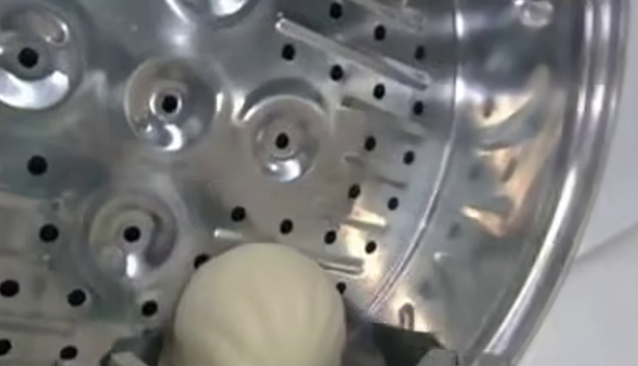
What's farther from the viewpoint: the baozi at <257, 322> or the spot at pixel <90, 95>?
the baozi at <257, 322>
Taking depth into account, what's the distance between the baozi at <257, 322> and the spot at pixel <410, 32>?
5.7 inches
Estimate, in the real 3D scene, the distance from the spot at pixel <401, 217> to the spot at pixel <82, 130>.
6.0 inches
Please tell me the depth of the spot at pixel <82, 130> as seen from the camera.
7.3 inches
